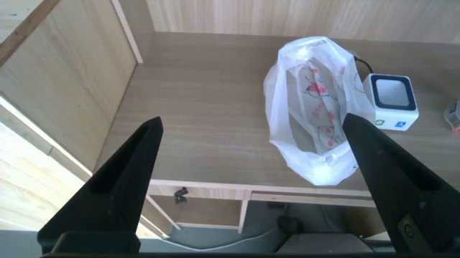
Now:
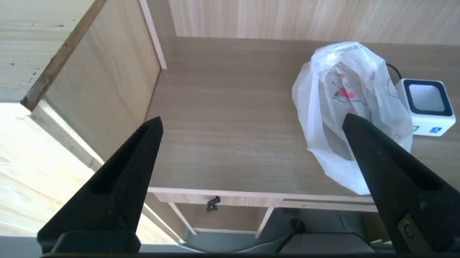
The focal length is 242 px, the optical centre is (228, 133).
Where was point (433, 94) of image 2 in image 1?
[399, 89]
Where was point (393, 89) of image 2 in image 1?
[360, 84]
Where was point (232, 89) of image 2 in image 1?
[206, 83]
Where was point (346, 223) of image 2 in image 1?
[329, 220]
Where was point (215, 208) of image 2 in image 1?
[184, 199]
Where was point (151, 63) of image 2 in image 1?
[124, 57]
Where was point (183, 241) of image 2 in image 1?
[167, 236]
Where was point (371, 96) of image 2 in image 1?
[341, 91]
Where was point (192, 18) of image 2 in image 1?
[169, 14]
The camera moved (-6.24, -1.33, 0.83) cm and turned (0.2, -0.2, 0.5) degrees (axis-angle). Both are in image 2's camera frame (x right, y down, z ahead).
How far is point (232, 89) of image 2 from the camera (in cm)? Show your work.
Same point in image 1: (206, 83)
Lens distortion: small
Without the rotation = (206, 83) rotated by (-0.2, 0.2, -0.5) degrees = (206, 84)
Parallax in x = 206 - 232 = -26 px
Pixels from centre = 206 - 228 = -22 px
Depth = (focal length × move right - pixels from centre × move ahead) / parallax = (242 × (-6.24) - (-22) × 0.83) / (-26) = (-1510.08 - (-18.26)) / (-26) = -1491.82 / (-26) = 57.4 cm
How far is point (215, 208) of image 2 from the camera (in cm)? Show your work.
Same point in image 1: (184, 199)
Lens distortion: small
Without the rotation = (184, 199) rotated by (-0.2, 0.2, -0.5) degrees = (185, 200)
Parallax in x = 185 - 215 = -30 px
Pixels from centre = 185 - 228 = -43 px
Depth = (focal length × move right - pixels from centre × move ahead) / parallax = (242 × (-6.24) - (-43) × 0.83) / (-30) = (-1510.08 - (-35.69)) / (-30) = -1474.39 / (-30) = 49.1 cm
